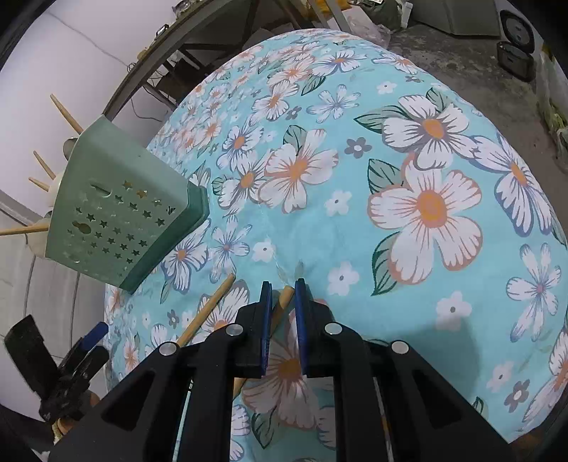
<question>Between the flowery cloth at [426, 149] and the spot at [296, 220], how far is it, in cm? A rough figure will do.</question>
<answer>About 10 cm</answer>
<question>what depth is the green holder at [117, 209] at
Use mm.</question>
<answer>About 157 mm</answer>
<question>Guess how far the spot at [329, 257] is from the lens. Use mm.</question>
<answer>About 118 mm</answer>
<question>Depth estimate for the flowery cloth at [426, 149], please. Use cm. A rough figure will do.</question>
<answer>About 11 cm</answer>
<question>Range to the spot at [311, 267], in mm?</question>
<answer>About 122 mm</answer>
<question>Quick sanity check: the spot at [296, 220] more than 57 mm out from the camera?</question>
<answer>Yep</answer>
